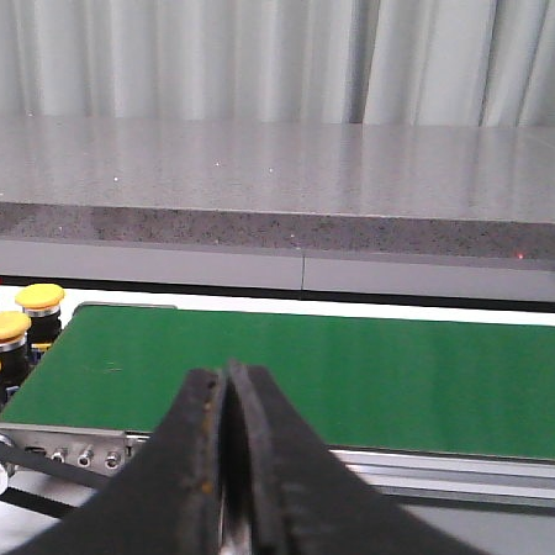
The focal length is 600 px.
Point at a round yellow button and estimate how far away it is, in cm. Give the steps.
Position in the image: (37, 296)
Edge pixels: (16, 296), (64, 296)
Span in the image = 64 - 16 = 48 px
Actual span ≈ 3.7 cm
Depth = focal length × actual span / span in the image = 600 × 3.7 / 48 = 46.2 cm
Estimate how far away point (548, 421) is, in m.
0.327
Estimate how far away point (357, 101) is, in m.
1.212
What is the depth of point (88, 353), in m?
0.396
